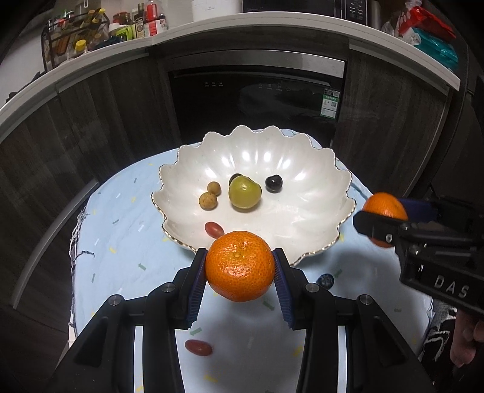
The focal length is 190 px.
If a laser pointer's dot moved from the blueberry to the red cherry tomato at pixel (214, 228) on a screen displaying this picture, would it travel right or left?
Left.
Pulling the blueberry toward the side edge of the photo it's closest to: right or left?
Right.
Of the green fruit at pixel (244, 193) and the dishwasher, is the dishwasher the one that isn't nearer the camera?
Yes.
